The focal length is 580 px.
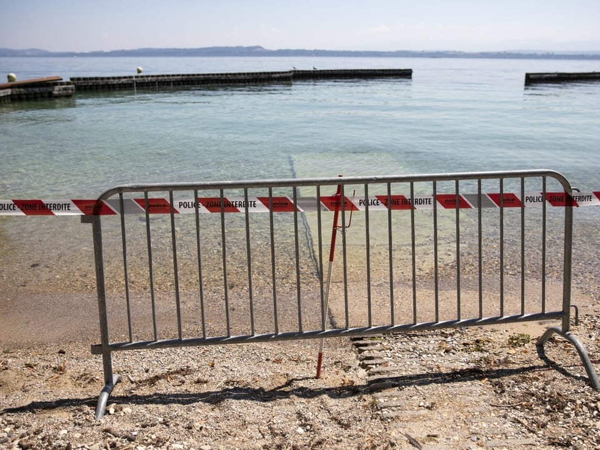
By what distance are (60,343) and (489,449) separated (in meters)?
3.84

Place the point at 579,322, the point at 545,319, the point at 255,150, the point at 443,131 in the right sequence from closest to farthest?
the point at 545,319
the point at 579,322
the point at 255,150
the point at 443,131

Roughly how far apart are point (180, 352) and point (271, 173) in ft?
39.7

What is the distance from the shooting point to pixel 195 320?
5.87m

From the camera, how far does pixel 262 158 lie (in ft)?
63.4

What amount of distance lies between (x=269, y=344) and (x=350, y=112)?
3314cm

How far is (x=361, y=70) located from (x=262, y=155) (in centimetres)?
6252

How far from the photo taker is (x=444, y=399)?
4.00 meters

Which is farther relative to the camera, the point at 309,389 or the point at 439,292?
the point at 439,292

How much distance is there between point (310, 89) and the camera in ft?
194

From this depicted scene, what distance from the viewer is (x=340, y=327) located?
5.66 metres

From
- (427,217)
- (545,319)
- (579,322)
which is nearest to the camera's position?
(545,319)

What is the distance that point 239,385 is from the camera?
4324 millimetres

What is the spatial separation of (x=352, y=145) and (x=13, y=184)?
1239cm

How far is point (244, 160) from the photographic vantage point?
18.9 meters

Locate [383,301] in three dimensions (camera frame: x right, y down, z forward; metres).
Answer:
(0.89, 0.82, 6.24)

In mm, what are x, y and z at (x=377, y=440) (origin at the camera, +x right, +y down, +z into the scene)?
(469, 1309, 3539)

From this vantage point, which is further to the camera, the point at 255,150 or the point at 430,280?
the point at 255,150

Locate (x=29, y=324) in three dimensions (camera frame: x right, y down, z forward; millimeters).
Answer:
(-2726, 1003, 5855)

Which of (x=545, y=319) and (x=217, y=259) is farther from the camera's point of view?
(x=217, y=259)

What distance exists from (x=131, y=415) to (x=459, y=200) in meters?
2.89

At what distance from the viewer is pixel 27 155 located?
754 inches

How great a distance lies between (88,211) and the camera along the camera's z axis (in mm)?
4684
